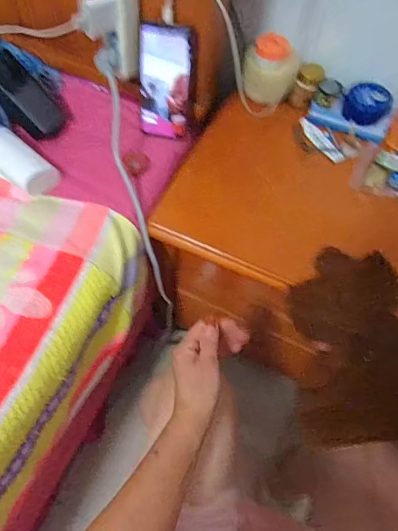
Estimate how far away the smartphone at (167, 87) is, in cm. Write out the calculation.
Edges: (168, 24), (165, 136)
Physical size across the line of sight ~ 16.8 cm
Size in the image = sqrt((168 - 165)**2 + (136 - 24)**2) = 112 px
Focal length ~ 380 px
Distance from the camera = focal length * physical size / size in the image = 380 * 16.8 / 112 = 57.0 cm
